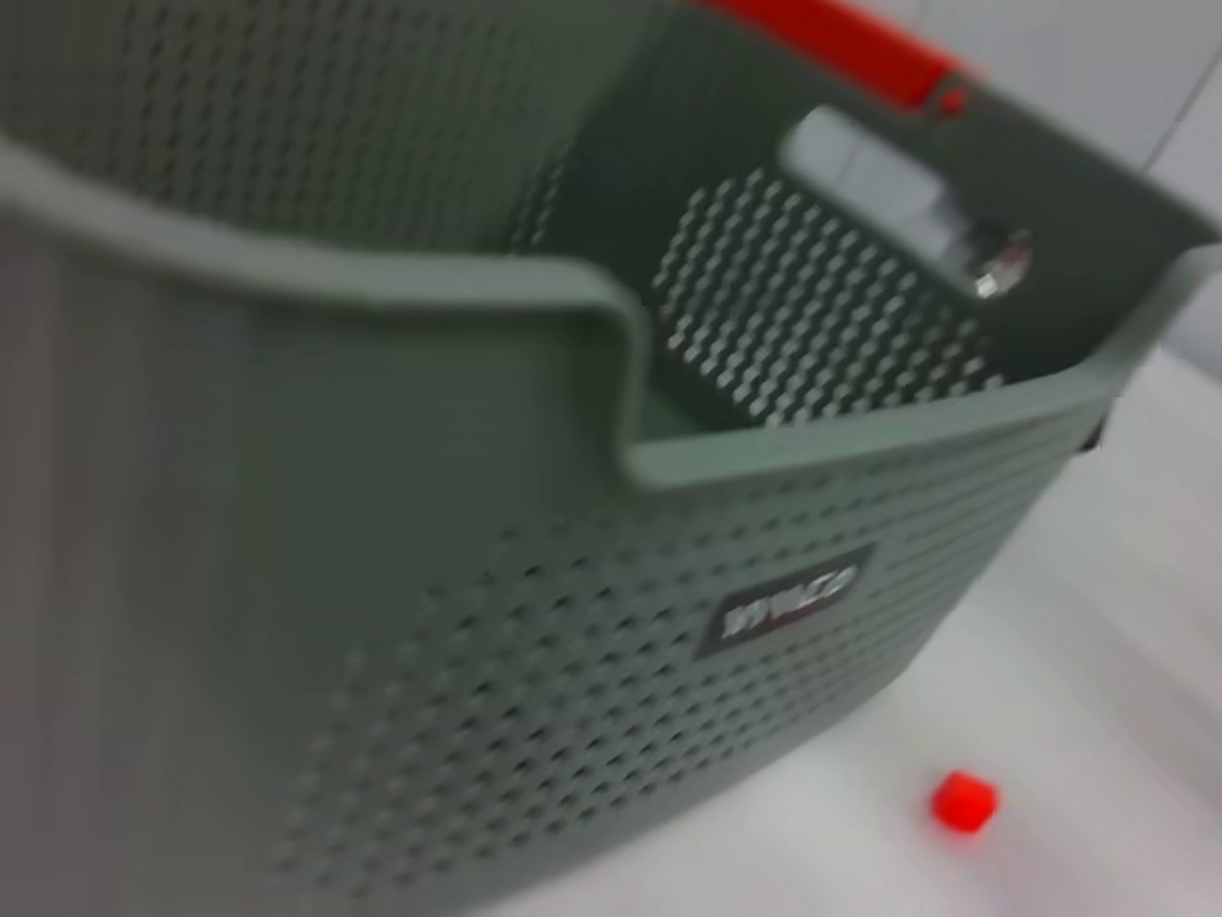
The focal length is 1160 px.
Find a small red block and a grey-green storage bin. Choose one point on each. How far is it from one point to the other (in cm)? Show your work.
Small red block: at (965, 803), depth ≈ 37.8 cm
Grey-green storage bin: at (573, 633), depth ≈ 22.1 cm
Difference in the image plane ≈ 14.5 cm
Depth difference = 37.8 - 22.1 = 15.7 cm
Distance = √(difference in the image plane² + depth difference²) = √(14.5² + 15.7²) = 21.4 cm
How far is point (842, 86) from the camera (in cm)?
44.7
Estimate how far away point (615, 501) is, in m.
0.198
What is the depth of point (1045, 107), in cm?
77.0
